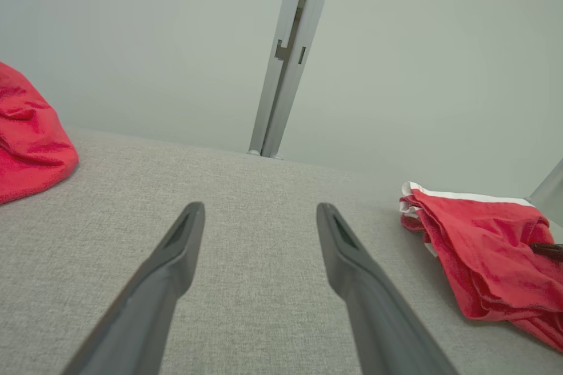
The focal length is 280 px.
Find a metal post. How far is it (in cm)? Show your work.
Pixel: (287, 73)
Opposite edges: (266, 71), (300, 80)
Apparent span = sqrt((300 - 266)^2 + (80 - 71)^2) = 35 px
Physical span: about 8.0 cm
Depth = focal length * physical span / apparent span = 280 * 8.0 / 35 = 64.0 cm
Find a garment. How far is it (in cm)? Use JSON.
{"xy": [492, 268], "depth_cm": 23.4}
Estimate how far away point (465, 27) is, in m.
0.600
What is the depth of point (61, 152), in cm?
26.8
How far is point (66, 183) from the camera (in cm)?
25.9
